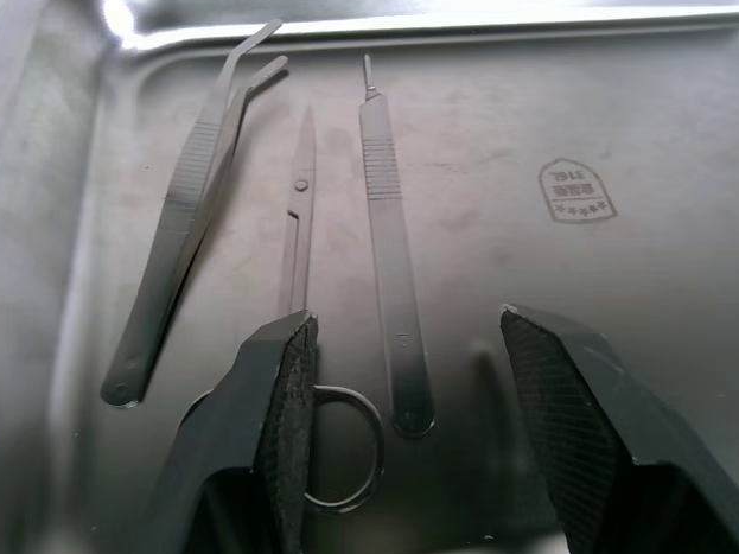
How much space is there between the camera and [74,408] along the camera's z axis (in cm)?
9.7

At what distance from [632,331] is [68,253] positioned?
13.7 centimetres

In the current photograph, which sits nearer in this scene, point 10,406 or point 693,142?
point 10,406

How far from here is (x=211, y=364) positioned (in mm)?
103

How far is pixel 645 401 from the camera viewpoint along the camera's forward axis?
65mm

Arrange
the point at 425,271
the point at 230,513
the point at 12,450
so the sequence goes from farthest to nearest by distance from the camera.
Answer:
the point at 425,271, the point at 12,450, the point at 230,513

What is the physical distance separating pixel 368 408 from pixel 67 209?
88 mm

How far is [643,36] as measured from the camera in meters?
0.164

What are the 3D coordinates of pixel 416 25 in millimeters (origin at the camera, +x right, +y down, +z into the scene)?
(16, -84, 156)

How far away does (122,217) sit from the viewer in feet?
0.392

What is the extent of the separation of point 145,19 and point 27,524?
0.447 feet

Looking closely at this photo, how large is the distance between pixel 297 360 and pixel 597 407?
49 mm

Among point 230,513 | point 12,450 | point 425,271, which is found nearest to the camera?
point 230,513

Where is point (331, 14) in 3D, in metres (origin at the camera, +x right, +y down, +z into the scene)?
(-0.012, -0.085, 0.152)

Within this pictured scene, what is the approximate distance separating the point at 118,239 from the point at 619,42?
17.3cm

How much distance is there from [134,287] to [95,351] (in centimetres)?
1.7

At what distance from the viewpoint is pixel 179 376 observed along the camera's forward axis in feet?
0.334

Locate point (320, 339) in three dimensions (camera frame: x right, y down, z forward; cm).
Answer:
(-1.1, 1.5, 10.8)

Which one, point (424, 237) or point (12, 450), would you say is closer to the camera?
point (12, 450)

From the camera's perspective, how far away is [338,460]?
96 millimetres

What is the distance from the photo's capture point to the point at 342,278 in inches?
4.58

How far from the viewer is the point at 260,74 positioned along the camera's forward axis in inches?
5.70

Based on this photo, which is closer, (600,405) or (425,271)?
(600,405)
